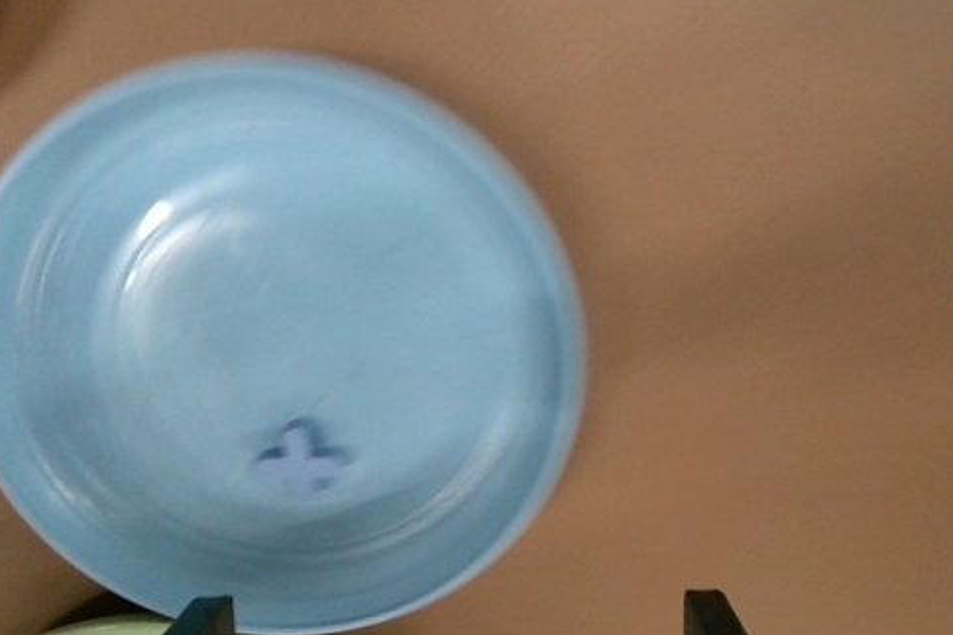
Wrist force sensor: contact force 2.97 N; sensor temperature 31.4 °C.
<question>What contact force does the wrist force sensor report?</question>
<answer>The wrist force sensor reports a contact force of 2.97 N.</answer>
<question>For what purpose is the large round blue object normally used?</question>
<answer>It is normally used for holding or serving food.</answer>
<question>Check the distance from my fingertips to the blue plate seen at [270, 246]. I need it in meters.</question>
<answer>About 0.144 metres</answer>
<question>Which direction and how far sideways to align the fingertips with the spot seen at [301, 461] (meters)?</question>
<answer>0.064 metres to the left</answer>
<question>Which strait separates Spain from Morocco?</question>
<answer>The Strait of Gibraltar separates Spain from Morocco.</answer>
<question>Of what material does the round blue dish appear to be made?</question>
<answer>The round blue dish appears to be made of smooth, glossy plastic or a similar glazed material.</answer>
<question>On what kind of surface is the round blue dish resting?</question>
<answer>A plain brown surface.</answer>
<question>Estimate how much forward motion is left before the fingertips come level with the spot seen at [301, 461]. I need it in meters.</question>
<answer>About 0.111 metres</answer>
